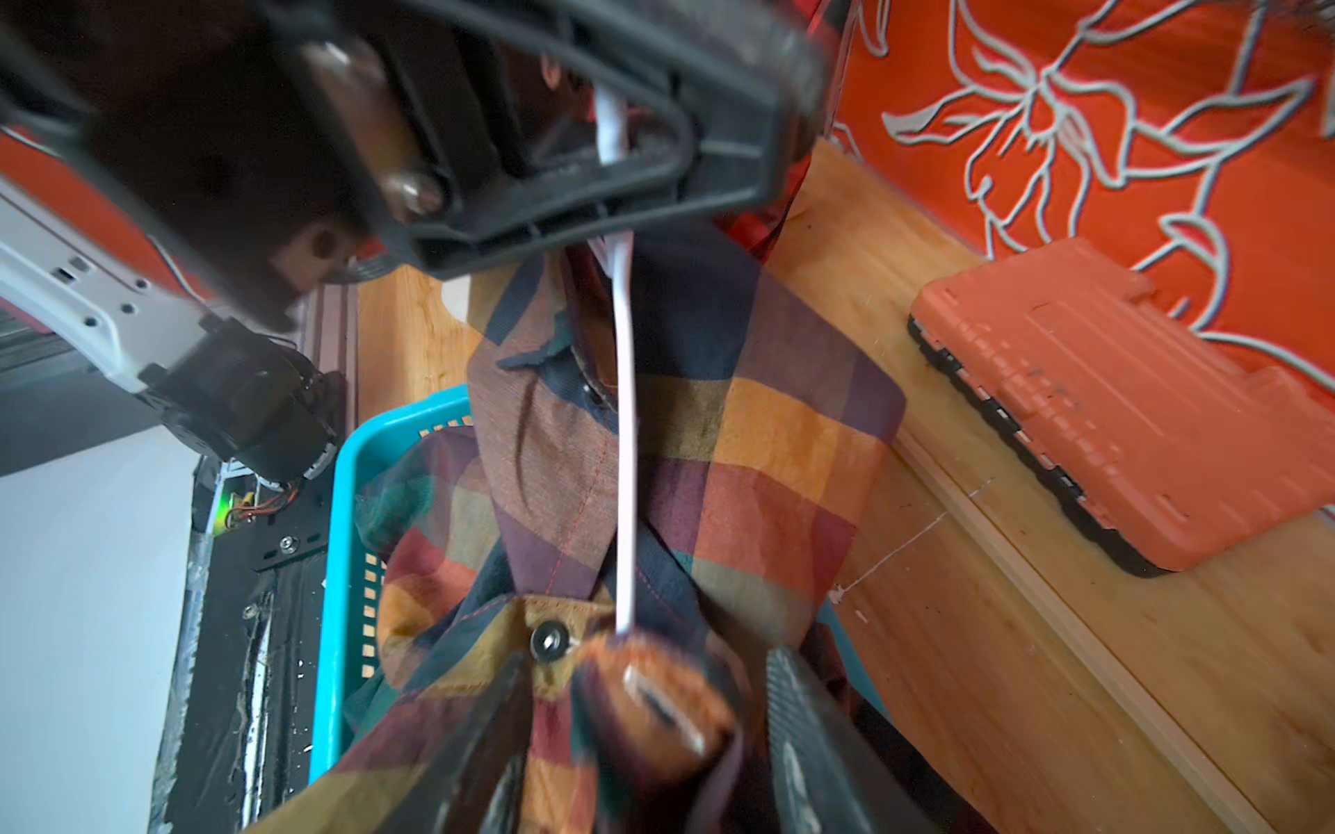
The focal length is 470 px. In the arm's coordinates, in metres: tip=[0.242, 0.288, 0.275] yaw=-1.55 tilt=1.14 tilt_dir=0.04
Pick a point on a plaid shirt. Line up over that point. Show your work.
Plaid shirt: at (765, 434)
Where the gripper would land: (675, 765)
Gap right in the image ≈ 0.038 m
Gap up in the image ≈ 0.079 m
Image right, in the arm's axes = (cos(yaw), sin(yaw)) = (cos(-1.55), sin(-1.55)) = (0.021, -1.000)
Image up, in the arm's axes = (-sin(yaw), cos(yaw)) = (1.000, 0.021)
Move = gap right · image right + gap up · image up = 0.038 · (0.021, -1.000) + 0.079 · (1.000, 0.021) = (0.080, -0.036) m
Target = tip + move = (0.242, 0.288) + (0.080, -0.036) = (0.322, 0.252) m
Length of the move = √(0.080² + (-0.036)²) = 0.088 m
Already lined up (within 0.02 m)? 0.088 ≥ 0.02, so no
